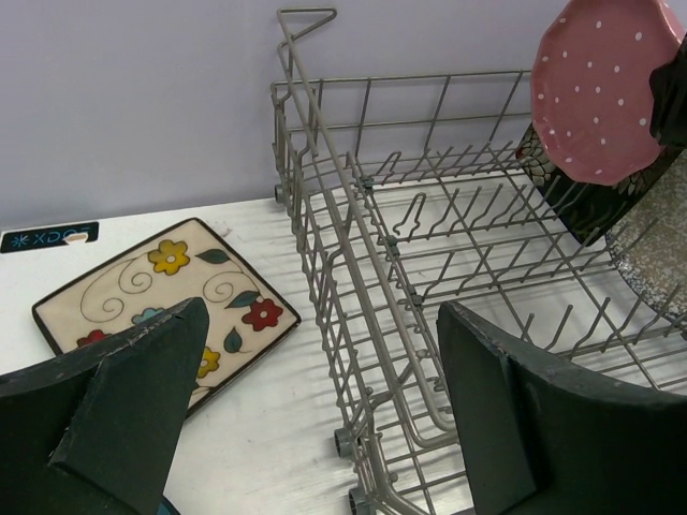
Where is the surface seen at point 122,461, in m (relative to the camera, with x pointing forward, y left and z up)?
(0.093, 0.047, -0.045)

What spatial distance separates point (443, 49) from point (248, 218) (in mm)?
326

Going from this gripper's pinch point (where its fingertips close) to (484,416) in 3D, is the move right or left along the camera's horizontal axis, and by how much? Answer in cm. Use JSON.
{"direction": "right", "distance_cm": 4.1}

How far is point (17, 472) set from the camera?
0.065 meters

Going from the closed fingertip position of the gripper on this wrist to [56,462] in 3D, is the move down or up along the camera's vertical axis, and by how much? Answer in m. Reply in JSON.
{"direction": "down", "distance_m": 0.018}

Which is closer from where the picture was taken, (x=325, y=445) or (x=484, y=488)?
(x=484, y=488)

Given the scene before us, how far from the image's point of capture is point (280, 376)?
0.446 m

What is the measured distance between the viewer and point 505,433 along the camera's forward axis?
8.9 centimetres

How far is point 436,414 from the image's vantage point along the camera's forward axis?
20.0 centimetres

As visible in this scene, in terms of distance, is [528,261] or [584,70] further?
[528,261]

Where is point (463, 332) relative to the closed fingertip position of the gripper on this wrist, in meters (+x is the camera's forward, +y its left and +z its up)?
(-0.031, -0.041, -0.003)

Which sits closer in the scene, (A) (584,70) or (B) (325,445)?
(B) (325,445)

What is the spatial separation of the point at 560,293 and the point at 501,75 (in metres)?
0.299

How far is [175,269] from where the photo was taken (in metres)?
0.502

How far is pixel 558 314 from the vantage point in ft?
1.681

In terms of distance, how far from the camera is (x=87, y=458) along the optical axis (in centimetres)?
8.0

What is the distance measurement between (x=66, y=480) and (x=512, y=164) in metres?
0.672

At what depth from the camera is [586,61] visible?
451 millimetres

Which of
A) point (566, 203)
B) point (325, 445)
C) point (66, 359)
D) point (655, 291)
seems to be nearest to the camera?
point (66, 359)

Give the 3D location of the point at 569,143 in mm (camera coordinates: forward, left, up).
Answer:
(499, -279, 141)

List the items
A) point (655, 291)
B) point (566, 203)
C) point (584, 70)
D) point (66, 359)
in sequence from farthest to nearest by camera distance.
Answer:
point (566, 203), point (655, 291), point (584, 70), point (66, 359)

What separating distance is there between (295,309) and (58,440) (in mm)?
422

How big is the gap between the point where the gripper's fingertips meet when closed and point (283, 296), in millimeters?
357

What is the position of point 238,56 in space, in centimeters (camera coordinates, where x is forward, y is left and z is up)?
(44.6, 10.3, 21.9)

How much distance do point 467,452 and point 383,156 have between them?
1.776ft

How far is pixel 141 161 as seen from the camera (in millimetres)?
510

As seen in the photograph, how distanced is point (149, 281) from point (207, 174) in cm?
16.0
